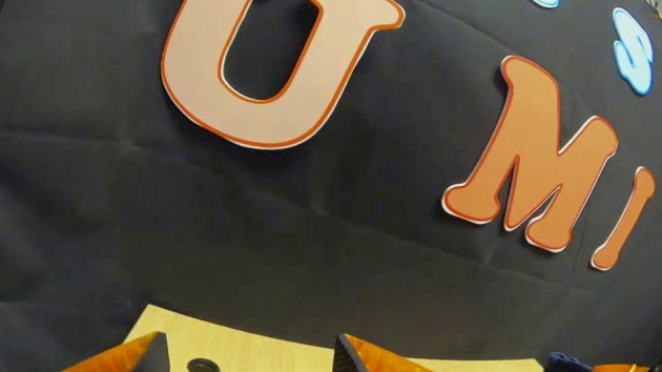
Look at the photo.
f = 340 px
When point (219, 95) and point (303, 243) are compared by distance to the camera, the closer is point (219, 95).
Point (275, 78) is at a depth of 46.1 cm.
As the crow flies, point (317, 318) to point (303, 243) is 21.8 cm.
